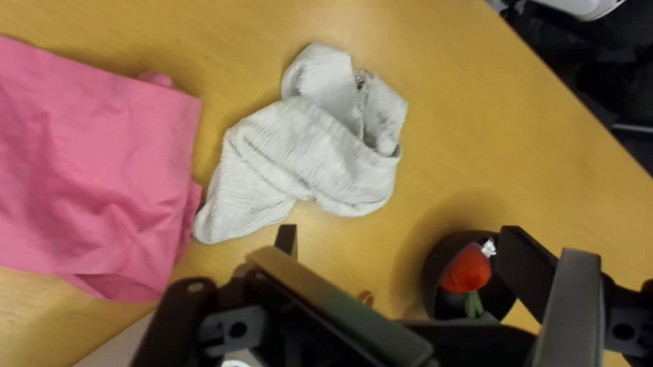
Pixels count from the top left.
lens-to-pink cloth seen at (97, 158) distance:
34.9 cm.
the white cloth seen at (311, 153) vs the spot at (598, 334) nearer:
The spot at (598, 334).
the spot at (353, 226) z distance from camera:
49.3 cm.
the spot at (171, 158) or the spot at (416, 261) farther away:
The spot at (416, 261).
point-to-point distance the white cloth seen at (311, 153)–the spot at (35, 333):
33.5 cm.
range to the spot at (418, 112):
48.0 cm.
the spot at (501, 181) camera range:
57.1 cm.
